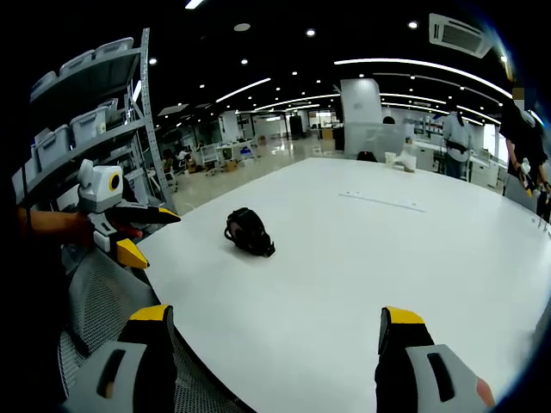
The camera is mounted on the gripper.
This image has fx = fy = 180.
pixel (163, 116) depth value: 418.4 centimetres
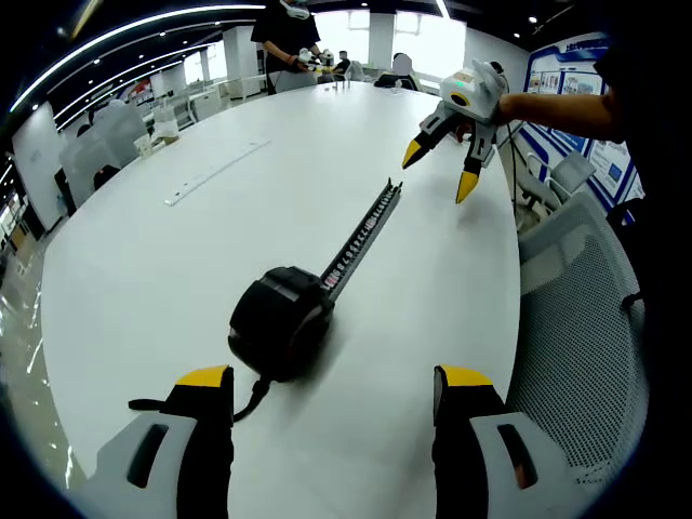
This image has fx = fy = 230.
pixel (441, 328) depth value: 21.5 centimetres
